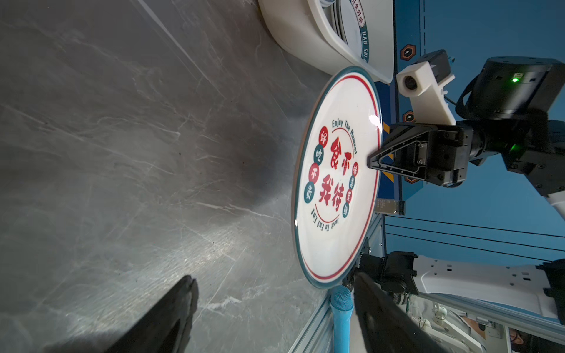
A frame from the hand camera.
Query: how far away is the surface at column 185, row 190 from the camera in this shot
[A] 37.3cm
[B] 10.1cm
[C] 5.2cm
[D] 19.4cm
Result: [D] 19.4cm
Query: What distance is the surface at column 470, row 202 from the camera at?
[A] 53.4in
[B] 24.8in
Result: [B] 24.8in
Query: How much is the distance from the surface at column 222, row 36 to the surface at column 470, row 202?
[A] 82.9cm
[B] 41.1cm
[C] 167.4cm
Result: [A] 82.9cm
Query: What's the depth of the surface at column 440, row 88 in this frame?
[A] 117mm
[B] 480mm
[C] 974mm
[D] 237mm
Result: [D] 237mm
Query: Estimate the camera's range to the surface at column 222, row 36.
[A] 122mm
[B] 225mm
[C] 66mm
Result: [B] 225mm
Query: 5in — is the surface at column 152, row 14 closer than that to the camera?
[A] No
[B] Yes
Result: [A] No
